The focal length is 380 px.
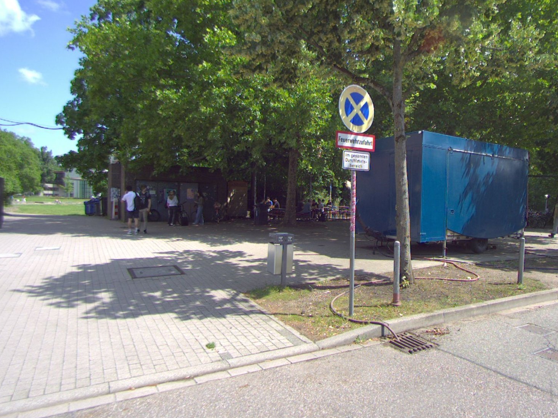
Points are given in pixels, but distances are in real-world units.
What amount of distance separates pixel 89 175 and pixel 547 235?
32060mm

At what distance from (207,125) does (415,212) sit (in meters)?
8.74

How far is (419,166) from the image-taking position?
28.5 ft

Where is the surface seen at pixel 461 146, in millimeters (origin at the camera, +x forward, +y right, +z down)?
(9445, 4763, -1562)

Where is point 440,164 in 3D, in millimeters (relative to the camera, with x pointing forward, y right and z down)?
(8963, 3980, -1062)

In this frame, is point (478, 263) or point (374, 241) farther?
point (374, 241)

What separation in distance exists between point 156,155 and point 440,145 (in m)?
14.6

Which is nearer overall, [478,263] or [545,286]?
[545,286]

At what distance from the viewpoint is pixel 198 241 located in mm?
10881

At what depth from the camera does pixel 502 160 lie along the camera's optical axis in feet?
33.7

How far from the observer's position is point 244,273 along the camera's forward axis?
23.5 feet

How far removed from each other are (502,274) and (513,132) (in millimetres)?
9610

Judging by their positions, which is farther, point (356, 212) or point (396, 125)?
point (356, 212)

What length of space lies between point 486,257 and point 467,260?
1.06 metres

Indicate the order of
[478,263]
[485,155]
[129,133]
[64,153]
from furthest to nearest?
[64,153] → [129,133] → [485,155] → [478,263]

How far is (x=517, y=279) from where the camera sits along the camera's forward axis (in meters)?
6.48

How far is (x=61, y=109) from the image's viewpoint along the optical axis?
1011 inches

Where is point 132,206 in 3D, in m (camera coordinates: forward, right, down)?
(13.60, -5.10, -0.08)

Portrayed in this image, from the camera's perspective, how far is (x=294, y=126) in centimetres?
1115

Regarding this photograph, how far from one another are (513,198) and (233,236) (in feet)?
28.1

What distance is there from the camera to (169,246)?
32.7ft

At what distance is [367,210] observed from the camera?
1034 centimetres

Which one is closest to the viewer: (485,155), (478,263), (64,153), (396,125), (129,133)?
(396,125)
